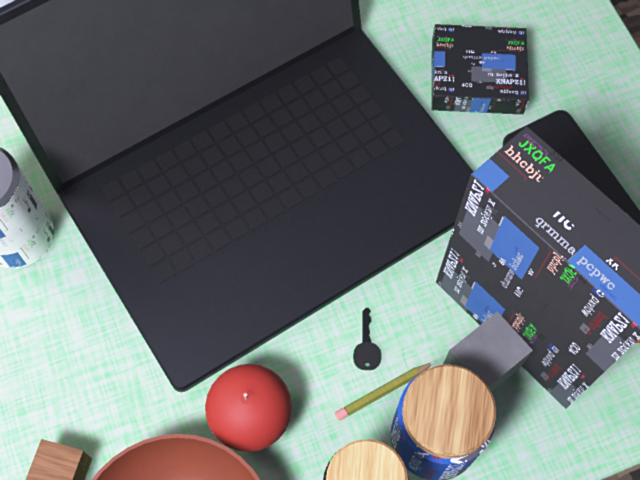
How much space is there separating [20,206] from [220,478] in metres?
0.28

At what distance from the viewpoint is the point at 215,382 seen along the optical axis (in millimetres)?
791

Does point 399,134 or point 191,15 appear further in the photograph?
point 399,134

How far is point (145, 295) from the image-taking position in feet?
2.82

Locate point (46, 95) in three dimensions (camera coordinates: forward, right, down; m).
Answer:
(0.810, -0.227, -0.120)

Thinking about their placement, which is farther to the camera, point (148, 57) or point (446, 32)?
point (446, 32)

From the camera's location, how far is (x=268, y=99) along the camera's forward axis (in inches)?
36.83

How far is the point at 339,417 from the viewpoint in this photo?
0.82 m

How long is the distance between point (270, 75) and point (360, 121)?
3.92 inches

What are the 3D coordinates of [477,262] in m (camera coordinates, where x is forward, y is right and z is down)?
(0.772, 0.124, 0.018)

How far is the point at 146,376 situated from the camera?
0.84 metres

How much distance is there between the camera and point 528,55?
971 millimetres

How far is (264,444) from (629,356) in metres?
0.33

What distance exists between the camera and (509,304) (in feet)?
2.55

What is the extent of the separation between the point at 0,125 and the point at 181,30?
222 millimetres

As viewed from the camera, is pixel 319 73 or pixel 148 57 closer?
pixel 148 57

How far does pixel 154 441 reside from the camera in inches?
30.21
